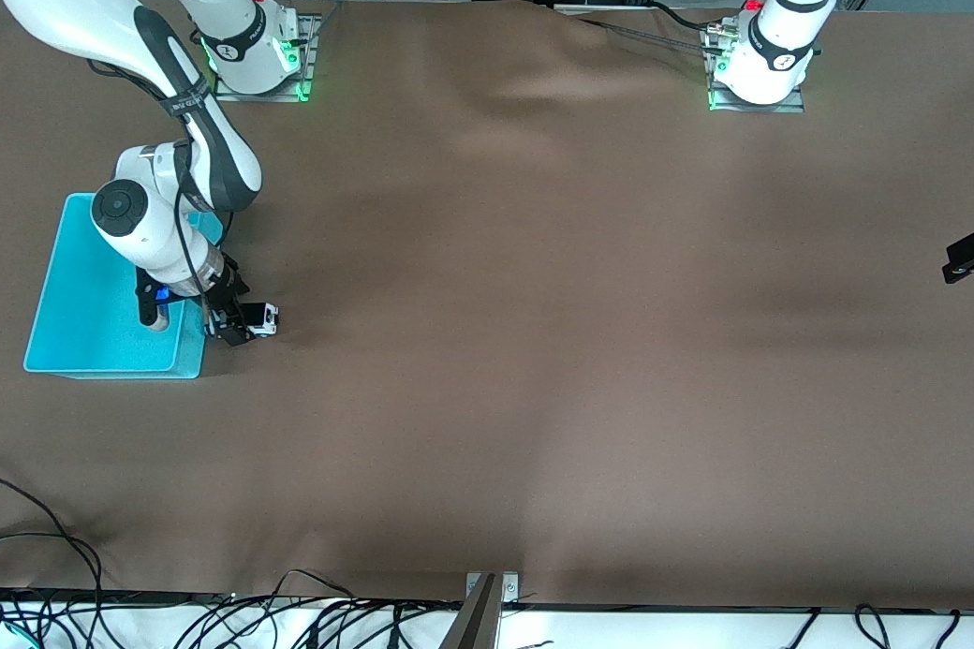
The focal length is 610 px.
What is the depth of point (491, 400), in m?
1.05
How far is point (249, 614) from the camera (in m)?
0.95
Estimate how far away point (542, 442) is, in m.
1.03
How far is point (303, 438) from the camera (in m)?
1.03
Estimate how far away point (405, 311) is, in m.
1.11
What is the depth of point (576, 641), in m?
0.94
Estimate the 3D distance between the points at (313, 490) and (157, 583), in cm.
27.0
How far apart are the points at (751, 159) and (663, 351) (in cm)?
43.9
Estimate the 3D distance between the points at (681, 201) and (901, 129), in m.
0.49
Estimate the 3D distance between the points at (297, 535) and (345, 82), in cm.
87.7
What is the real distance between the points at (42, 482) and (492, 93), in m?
1.06
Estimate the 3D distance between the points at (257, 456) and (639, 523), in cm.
64.1
